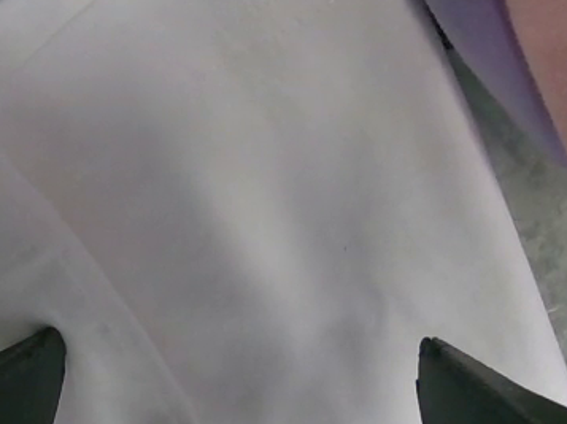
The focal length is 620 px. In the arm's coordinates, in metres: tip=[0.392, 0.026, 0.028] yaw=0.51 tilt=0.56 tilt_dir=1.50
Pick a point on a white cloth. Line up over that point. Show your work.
White cloth: at (232, 129)
Going straight down, the gripper lands at: (218, 317)
Gap right in the image: about 0.004 m
Gap up in the image: about 0.050 m
Image right, in the arm's axes = (cos(yaw), sin(yaw)) = (cos(0.51), sin(0.51)) = (0.873, 0.488)
Image up, in the arm's axes = (-sin(yaw), cos(yaw)) = (-0.488, 0.873)
Move = gap right * image right + gap up * image up = 0.004 * (0.873, 0.488) + 0.050 * (-0.488, 0.873) = (-0.021, 0.046) m
New position = tip + move = (0.392, 0.026) + (-0.021, 0.046) = (0.371, 0.072) m
Length of the move = sqrt((-0.021)^2 + 0.046^2) = 0.051 m
Lined up to begin with (within 0.02 m)? 0.051 >= 0.02, so no
